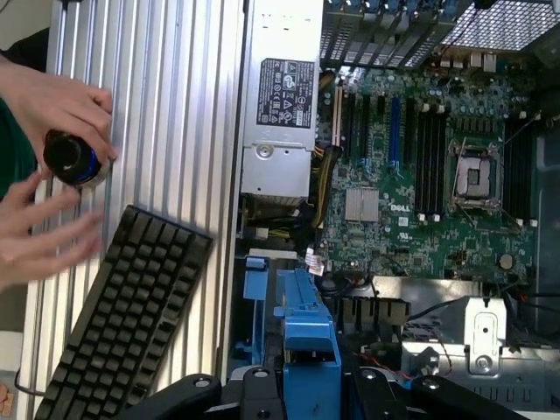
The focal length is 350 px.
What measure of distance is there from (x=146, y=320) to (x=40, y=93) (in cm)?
31.1

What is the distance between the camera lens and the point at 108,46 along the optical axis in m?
0.480

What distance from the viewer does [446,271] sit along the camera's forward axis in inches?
18.39

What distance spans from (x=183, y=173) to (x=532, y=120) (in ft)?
1.602

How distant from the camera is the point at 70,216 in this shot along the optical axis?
46.4 cm

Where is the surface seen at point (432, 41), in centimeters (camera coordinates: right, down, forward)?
(18.2, -20.5, 40.4)

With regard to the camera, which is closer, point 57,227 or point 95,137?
point 95,137

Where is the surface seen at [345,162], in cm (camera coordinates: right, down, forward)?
(8.9, -7.0, 46.7)

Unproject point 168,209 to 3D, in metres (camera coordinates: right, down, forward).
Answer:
(-0.153, -0.006, 0.473)

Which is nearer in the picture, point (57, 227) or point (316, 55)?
point (316, 55)

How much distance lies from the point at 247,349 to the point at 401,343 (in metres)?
0.174

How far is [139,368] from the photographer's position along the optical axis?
1.418ft

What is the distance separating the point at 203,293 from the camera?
46.2cm

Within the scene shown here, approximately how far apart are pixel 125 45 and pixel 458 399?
0.551 metres

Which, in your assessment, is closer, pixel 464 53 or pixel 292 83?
pixel 292 83

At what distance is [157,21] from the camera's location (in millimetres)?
484

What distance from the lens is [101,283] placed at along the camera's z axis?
1.425 feet

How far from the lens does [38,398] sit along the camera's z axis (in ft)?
1.477

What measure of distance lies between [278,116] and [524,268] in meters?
0.409

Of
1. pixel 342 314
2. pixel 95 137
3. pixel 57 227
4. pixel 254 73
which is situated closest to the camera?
pixel 254 73

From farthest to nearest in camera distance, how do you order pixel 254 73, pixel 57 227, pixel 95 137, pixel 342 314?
pixel 57 227 → pixel 95 137 → pixel 342 314 → pixel 254 73

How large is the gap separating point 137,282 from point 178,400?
0.384 metres

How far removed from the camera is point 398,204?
467 mm
